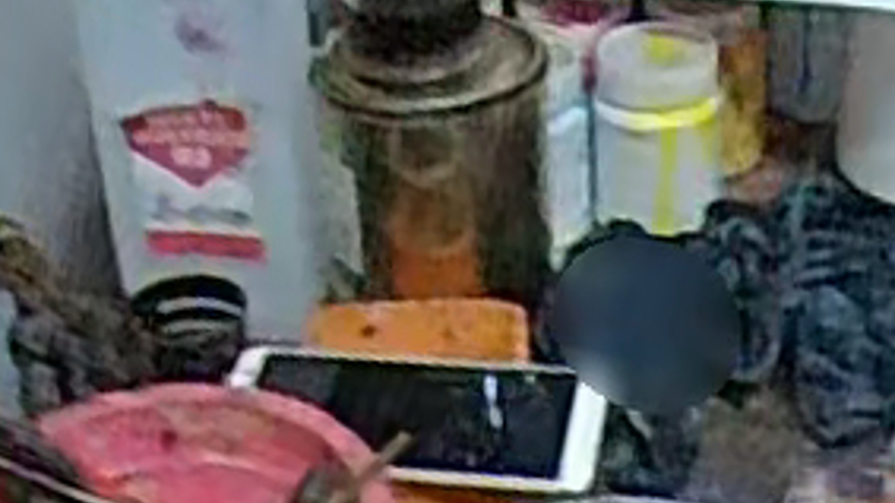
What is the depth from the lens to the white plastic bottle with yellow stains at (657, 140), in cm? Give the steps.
Edges: (657, 21), (657, 233)
Physical span parallel to the image plane ≈ 10.9 cm
Span in pixels = 233 - 21 = 212 px
Focal length ≈ 1850 px
Distance = focal length × physical span / span in pixels = 1850 × 10.9 / 212 = 95.1 cm
